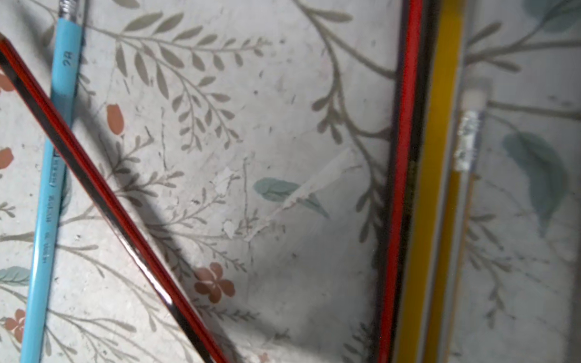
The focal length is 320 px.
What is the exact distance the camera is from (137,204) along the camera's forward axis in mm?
103

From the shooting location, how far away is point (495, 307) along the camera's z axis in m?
0.11

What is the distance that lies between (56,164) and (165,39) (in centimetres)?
5.4

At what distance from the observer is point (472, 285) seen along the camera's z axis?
109 mm

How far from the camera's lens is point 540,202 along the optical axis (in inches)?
4.16

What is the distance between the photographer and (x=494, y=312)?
0.11m

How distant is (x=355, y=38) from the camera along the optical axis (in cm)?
9.9

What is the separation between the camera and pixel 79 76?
0.10 m

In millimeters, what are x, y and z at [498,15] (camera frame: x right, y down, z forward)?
(50, -38, 99)

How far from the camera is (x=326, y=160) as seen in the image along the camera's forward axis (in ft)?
0.34

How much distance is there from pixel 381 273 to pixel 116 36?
0.359ft

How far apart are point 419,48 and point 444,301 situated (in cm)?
6.3

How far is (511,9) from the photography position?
99 mm

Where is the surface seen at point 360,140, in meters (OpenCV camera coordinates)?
(0.019, -0.011, 0.102)

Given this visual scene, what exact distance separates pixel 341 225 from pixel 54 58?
0.10 m

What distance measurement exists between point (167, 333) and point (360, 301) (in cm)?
6.9

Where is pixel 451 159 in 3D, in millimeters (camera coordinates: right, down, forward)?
(39, -5, 96)

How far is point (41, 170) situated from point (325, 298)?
105 mm
